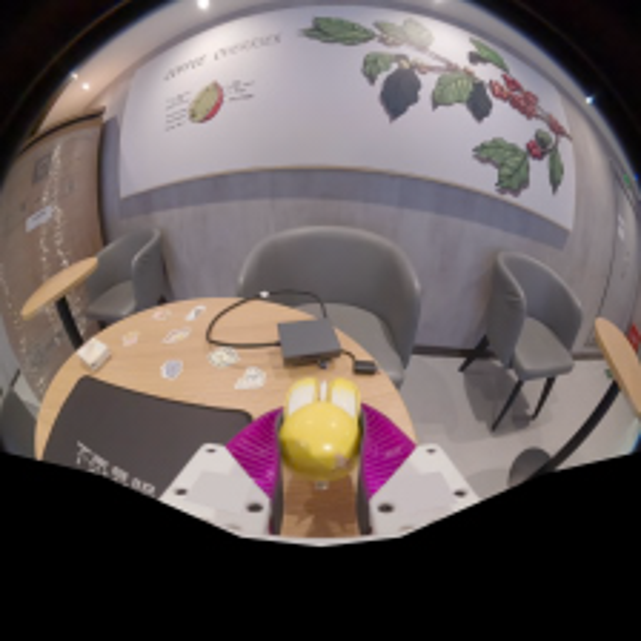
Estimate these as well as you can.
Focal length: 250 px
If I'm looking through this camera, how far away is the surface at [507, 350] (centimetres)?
about 86.3 cm
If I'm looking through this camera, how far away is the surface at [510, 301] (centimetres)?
about 81.7 cm
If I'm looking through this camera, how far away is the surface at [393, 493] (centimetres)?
about 6.8 cm
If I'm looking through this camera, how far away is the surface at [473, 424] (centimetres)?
about 106.1 cm
